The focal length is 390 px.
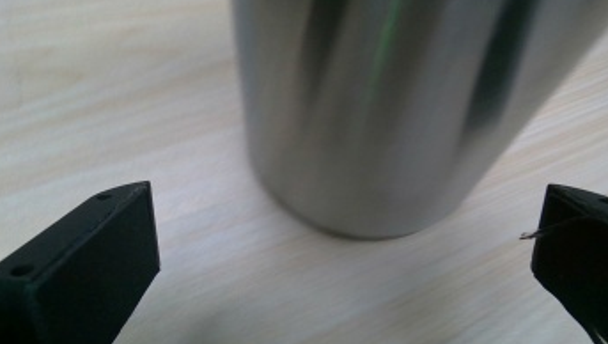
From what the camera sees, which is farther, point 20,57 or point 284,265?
point 20,57

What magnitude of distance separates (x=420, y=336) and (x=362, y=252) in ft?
0.103

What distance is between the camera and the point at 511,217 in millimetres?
141

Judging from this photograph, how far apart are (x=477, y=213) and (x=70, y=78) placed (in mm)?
175

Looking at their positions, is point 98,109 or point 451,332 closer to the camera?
point 451,332

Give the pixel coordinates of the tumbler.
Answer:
[378, 96]

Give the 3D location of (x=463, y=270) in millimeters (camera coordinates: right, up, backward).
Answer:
(54, -33, -129)

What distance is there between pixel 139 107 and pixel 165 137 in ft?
0.067

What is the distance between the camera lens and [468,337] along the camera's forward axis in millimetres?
117

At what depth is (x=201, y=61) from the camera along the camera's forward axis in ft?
0.580

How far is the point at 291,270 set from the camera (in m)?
0.126

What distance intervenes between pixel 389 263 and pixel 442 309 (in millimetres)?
22

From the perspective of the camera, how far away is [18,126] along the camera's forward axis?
0.150 m

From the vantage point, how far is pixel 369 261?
12.9 centimetres

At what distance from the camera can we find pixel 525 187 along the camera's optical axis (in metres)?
0.149

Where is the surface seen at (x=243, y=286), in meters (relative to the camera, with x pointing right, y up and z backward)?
(-0.019, -0.036, -0.122)

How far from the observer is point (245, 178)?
0.144 metres
